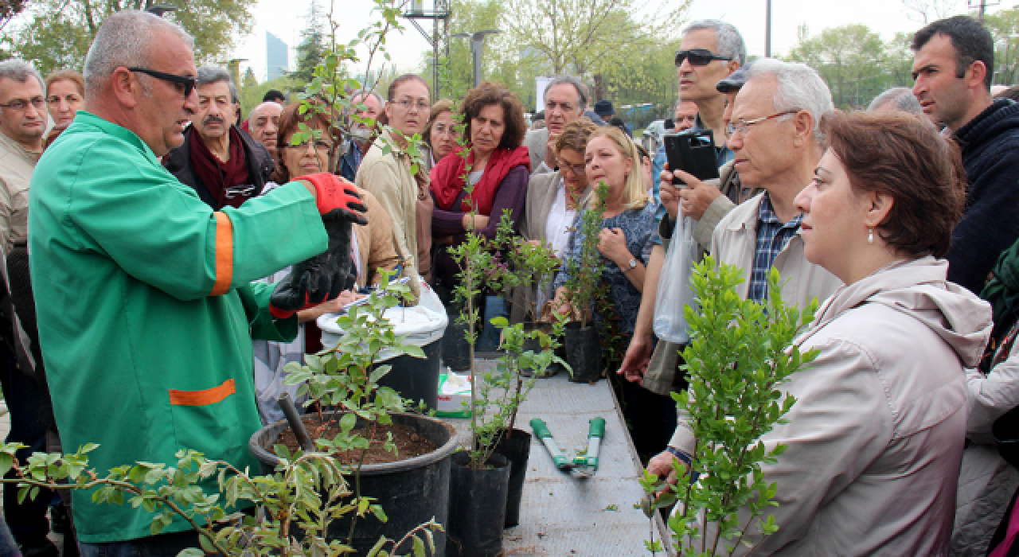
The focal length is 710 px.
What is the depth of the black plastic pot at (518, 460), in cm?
241.8
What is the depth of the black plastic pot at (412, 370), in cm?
266.8
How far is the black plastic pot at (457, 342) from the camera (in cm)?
395.3
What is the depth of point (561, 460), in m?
2.820
